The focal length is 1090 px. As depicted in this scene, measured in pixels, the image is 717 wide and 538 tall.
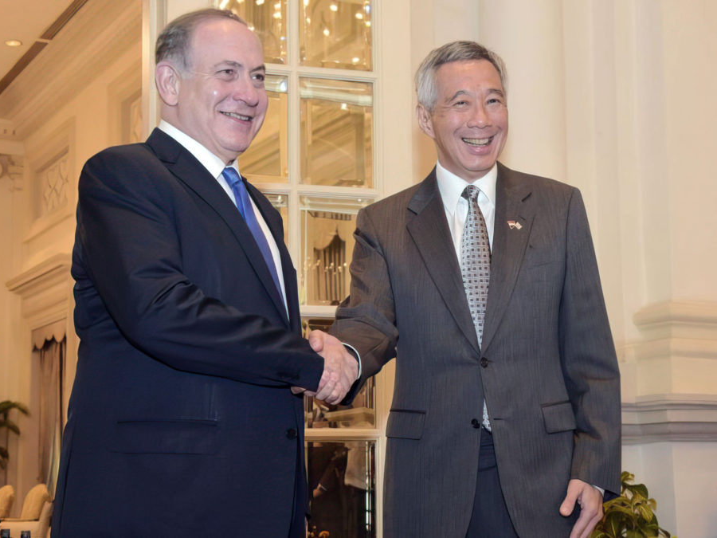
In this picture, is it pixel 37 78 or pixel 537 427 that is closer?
pixel 537 427

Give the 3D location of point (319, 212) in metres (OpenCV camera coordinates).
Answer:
(-0.14, -0.20, 3.88)

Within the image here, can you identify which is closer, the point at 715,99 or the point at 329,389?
the point at 329,389

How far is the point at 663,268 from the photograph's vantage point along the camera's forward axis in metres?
4.15

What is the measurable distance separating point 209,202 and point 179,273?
21 cm

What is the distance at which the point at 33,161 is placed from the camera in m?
12.5

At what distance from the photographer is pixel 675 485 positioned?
3.88 meters

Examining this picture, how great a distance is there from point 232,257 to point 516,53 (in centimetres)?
248

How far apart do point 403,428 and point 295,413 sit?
285 mm

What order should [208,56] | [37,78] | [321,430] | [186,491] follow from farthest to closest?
[37,78], [321,430], [208,56], [186,491]

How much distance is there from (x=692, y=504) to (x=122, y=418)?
2638 mm

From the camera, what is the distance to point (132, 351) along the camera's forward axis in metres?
1.96

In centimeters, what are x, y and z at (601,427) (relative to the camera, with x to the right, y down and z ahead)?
(49, 32, 219)

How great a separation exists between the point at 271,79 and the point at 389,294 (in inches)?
67.1

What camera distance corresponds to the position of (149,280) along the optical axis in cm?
189

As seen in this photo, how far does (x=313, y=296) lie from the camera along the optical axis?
383cm

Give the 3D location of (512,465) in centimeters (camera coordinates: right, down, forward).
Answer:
(30, 39, 215)

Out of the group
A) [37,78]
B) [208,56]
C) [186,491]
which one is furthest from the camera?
[37,78]

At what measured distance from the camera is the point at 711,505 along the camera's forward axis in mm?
3942

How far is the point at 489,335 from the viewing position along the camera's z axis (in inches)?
88.0

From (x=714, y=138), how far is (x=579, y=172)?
1.74ft

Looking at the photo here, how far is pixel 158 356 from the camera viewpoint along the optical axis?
1.90m

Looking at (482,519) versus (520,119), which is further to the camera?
(520,119)
